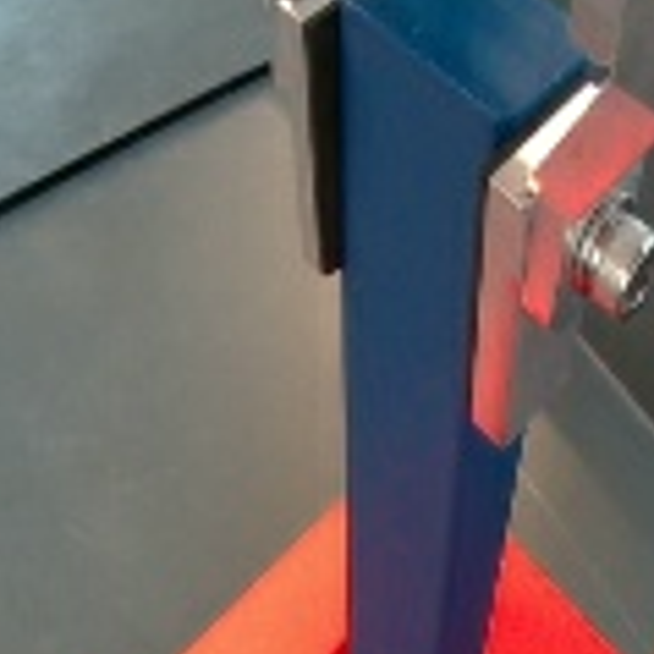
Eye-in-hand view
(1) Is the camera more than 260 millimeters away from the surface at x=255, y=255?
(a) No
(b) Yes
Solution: b
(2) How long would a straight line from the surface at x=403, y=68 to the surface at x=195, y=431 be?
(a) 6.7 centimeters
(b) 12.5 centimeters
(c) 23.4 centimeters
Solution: c
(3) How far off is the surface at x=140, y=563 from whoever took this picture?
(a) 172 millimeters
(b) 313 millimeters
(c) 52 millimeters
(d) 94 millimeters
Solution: b
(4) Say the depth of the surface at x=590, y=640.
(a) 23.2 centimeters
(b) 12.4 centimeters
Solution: a
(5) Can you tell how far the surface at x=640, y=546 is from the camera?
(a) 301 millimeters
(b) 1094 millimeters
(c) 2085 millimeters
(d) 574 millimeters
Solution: a
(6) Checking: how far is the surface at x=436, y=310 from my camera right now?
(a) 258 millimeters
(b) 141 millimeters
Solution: b
